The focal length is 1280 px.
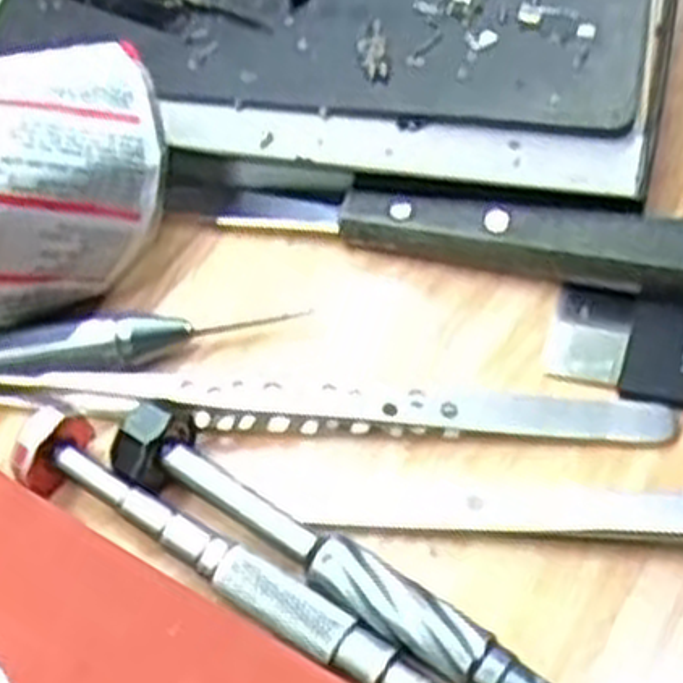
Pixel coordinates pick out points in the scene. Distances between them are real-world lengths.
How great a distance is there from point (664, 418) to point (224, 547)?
0.288 ft

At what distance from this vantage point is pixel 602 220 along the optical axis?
26.2 centimetres

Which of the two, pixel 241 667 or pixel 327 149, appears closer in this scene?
pixel 241 667

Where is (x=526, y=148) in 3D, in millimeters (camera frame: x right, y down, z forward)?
(41, -43, 288)

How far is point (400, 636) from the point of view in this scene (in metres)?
0.217

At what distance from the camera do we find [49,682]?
21.7cm

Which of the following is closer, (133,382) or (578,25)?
(133,382)

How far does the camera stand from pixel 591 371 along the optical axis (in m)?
0.256

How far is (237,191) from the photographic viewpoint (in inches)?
11.21

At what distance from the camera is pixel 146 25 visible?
31.5 cm

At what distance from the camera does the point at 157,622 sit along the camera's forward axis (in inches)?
8.73

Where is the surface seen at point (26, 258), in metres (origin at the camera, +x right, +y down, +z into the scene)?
(-0.059, -0.016, 0.243)

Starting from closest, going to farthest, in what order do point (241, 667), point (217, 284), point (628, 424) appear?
point (241, 667), point (628, 424), point (217, 284)

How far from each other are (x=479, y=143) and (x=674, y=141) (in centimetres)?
4.3

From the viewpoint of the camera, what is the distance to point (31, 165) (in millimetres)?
239

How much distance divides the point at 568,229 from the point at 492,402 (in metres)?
0.040

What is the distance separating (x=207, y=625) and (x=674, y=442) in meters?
0.095

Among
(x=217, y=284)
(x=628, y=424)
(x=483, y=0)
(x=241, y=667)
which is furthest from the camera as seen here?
(x=483, y=0)

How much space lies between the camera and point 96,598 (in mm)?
225

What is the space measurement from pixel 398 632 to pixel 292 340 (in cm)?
7.0

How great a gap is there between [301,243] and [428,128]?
0.041 meters

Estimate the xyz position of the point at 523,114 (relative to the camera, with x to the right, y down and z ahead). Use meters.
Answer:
(0.041, -0.050, 0.290)

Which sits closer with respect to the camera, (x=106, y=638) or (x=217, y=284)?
(x=106, y=638)
